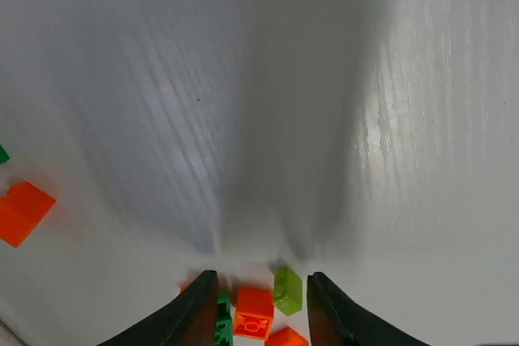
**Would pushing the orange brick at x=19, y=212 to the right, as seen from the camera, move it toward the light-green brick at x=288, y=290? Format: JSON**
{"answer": "yes"}

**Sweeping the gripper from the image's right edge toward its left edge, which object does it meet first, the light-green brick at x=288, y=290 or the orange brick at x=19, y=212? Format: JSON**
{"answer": "the light-green brick"}

